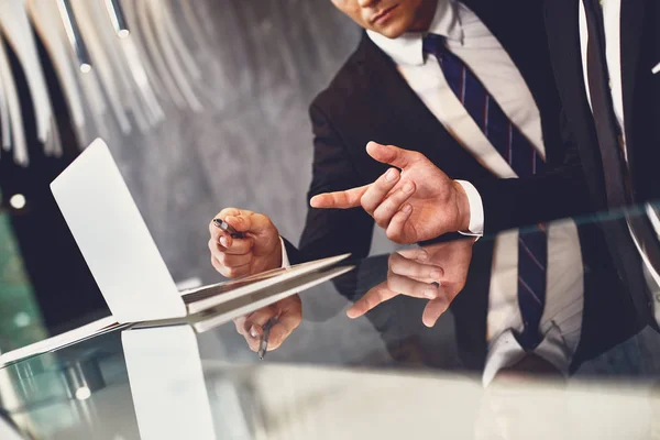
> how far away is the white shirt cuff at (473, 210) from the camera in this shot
Approx. 46.3 in.
